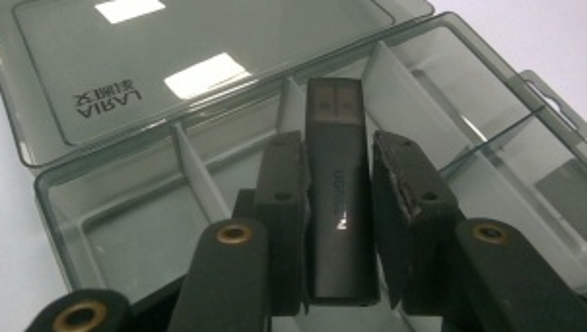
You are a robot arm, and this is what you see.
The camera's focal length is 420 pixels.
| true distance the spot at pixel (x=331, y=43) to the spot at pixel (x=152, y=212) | 13.4 centimetres |
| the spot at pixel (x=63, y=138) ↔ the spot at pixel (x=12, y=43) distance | 6.6 centimetres |
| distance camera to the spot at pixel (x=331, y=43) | 23.7 centimetres |
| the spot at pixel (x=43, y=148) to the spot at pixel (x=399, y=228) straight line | 16.7 centimetres |
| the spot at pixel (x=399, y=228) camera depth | 7.9 centimetres |
